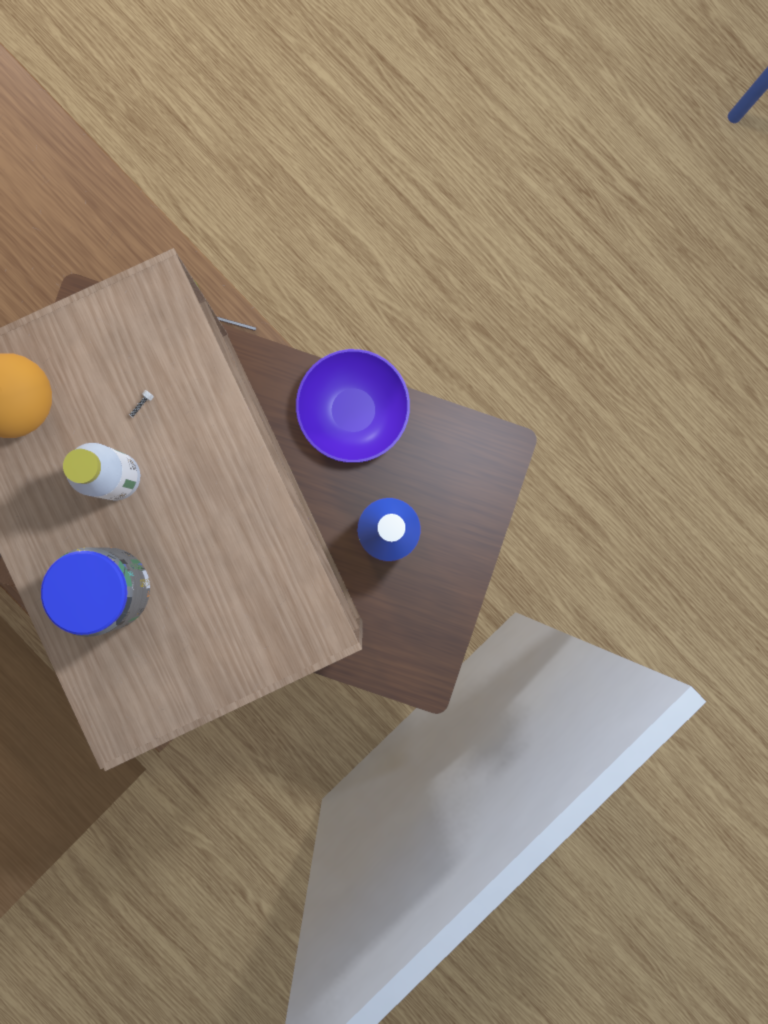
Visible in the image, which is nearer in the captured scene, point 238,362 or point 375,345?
point 238,362

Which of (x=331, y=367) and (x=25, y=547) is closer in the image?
(x=25, y=547)

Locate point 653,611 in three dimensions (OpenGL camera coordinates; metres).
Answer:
(0.541, -0.200, -2.241)

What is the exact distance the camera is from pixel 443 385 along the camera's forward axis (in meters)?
2.248

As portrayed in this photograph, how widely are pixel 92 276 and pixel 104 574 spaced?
2.235 ft

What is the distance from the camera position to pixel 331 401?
5.026ft

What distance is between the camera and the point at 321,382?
4.982 feet

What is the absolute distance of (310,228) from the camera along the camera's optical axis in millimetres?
2254

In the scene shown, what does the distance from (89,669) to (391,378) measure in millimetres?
609

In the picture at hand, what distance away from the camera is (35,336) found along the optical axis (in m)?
1.108

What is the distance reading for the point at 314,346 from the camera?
2.246 m

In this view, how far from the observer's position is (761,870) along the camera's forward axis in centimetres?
222.9

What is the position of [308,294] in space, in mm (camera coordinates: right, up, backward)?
(-152, 439, -2249)

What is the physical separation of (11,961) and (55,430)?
1.513 metres

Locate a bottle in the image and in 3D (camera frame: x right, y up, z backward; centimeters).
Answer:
[389,529], at (0.6, -1.9, -123.1)

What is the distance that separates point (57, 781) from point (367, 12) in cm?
160.3

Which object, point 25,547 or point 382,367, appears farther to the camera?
point 382,367

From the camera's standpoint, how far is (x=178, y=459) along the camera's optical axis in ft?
3.630
